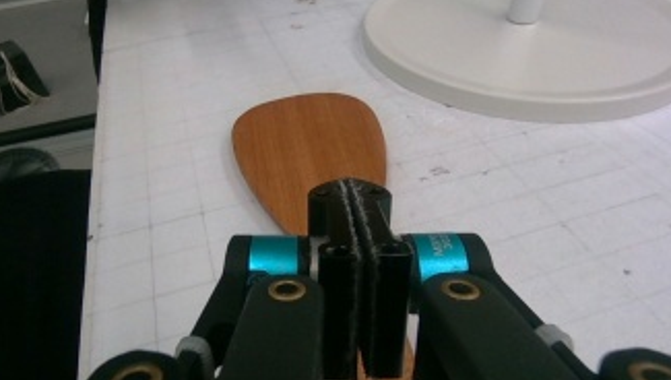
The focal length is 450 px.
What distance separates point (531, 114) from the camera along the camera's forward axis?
0.792 ft

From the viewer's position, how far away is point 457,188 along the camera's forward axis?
20.6 cm

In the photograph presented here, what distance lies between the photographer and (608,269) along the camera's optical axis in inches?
6.76

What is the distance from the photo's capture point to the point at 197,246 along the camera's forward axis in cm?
18.4

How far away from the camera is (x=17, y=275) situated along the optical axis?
27.0 centimetres

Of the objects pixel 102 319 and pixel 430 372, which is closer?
pixel 430 372

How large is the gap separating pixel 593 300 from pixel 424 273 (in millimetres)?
119

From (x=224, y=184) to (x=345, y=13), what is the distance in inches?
8.30

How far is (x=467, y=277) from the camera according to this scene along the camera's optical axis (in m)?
0.068

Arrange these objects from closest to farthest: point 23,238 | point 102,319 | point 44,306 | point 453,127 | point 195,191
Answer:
point 102,319 → point 195,191 → point 453,127 → point 44,306 → point 23,238

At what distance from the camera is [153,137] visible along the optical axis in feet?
0.797

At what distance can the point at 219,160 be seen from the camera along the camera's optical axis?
227 millimetres

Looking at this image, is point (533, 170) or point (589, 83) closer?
point (533, 170)

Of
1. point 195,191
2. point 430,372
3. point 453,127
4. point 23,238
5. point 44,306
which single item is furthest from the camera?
point 23,238

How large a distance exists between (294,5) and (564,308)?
12.42 inches

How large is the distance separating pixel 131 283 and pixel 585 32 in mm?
298

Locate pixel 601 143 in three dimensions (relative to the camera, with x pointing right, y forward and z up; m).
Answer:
(0.128, 0.228, 0.022)

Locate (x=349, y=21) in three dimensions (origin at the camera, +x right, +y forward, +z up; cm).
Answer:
(1.0, 34.8, 12.9)

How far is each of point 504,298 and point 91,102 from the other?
1.650 m

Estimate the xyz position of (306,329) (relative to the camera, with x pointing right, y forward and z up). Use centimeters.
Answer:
(-0.4, 5.7, -1.8)

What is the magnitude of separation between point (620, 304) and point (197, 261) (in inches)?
6.10

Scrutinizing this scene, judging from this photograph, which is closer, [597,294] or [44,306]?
[597,294]

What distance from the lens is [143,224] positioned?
195mm
